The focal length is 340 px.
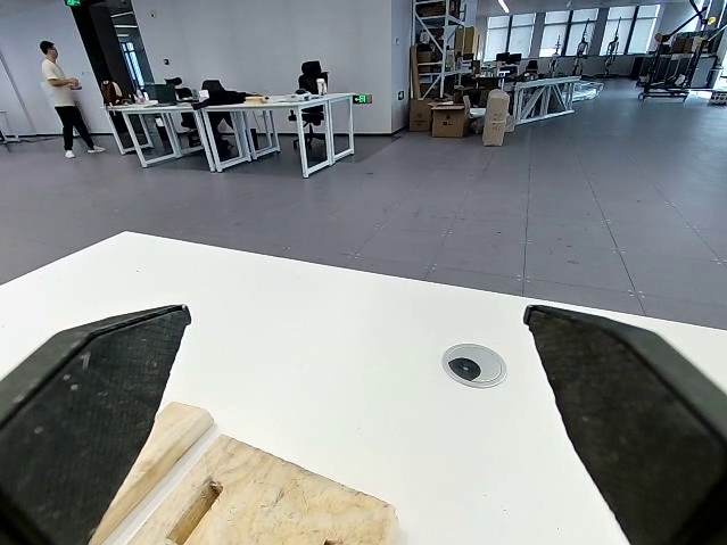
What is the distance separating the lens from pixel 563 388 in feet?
0.26

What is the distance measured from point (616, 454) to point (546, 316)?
0.03 m

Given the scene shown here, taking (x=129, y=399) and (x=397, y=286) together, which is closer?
(x=129, y=399)

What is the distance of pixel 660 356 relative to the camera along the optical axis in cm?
5.8

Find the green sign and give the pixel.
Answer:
(361, 97)

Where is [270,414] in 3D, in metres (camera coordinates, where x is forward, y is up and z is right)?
(0.295, -0.125, -0.082)

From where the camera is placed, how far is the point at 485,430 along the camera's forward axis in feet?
0.86

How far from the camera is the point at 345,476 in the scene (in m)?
0.24

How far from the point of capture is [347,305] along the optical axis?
1.365ft

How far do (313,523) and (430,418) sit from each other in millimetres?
120

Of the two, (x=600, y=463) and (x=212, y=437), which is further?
(x=212, y=437)

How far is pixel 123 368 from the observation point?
72 millimetres

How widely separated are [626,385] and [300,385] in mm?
295

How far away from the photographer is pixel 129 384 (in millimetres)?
74

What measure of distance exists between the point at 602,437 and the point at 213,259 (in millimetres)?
583

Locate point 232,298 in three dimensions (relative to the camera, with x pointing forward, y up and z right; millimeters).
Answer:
(459, -36, -176)

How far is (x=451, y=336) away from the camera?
357mm

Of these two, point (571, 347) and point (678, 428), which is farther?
point (571, 347)
